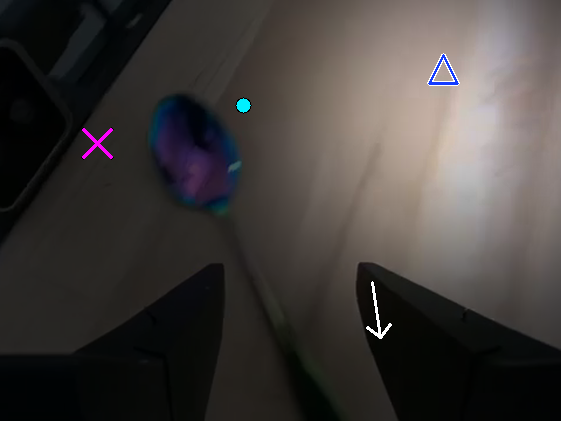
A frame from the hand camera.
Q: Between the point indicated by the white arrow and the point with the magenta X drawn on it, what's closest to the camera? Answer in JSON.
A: {"result": "point indicated by the white arrow"}
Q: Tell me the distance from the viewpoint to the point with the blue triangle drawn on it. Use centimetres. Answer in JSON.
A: {"result_cm": 19.9}
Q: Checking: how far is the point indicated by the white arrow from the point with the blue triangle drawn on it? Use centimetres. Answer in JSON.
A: {"result_cm": 15.9}
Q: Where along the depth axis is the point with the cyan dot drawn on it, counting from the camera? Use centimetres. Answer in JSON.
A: {"result_cm": 17.0}
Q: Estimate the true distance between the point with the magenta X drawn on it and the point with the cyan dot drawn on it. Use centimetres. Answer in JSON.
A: {"result_cm": 6.5}
